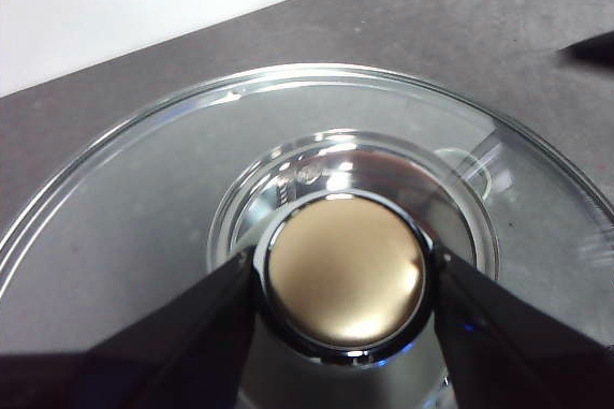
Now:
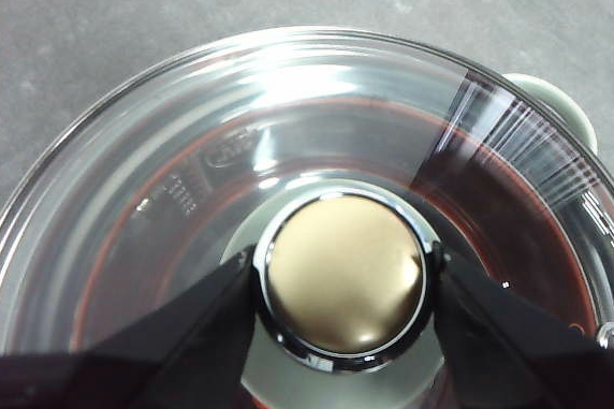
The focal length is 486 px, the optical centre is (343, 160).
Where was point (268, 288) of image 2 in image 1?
moved
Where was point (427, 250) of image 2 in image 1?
on the gripper
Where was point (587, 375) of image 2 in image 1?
on the gripper
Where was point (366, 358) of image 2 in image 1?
moved
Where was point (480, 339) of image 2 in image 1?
on the gripper
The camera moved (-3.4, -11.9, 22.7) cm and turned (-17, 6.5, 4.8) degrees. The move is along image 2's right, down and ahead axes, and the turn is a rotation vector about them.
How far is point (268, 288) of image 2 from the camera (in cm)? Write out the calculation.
Same point in image 1: it moved, so can't triangulate
Depth ≈ 11.0 cm
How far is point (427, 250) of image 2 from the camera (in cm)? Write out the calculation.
Same point in image 1: it moves with the camera, so can't triangulate
Depth ≈ 12.1 cm
